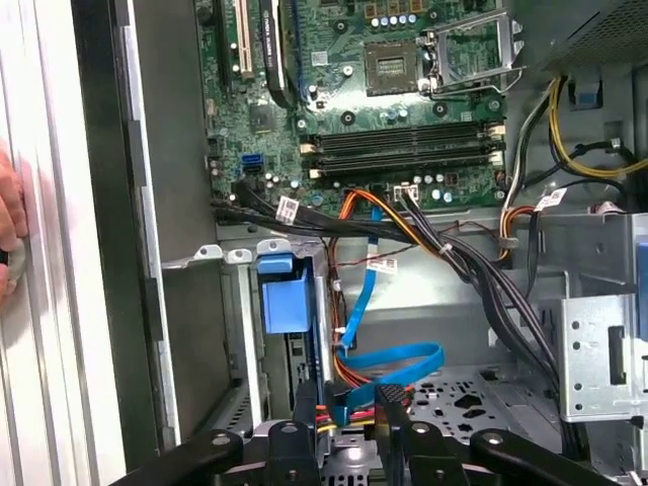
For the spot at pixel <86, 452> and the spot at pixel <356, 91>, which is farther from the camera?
spot at pixel <86, 452>

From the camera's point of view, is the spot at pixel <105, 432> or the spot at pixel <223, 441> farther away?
spot at pixel <105, 432>

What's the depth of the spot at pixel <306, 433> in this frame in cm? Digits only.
11

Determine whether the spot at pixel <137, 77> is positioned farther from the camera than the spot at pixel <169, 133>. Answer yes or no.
No

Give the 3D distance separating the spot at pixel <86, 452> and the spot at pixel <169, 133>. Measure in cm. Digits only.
34

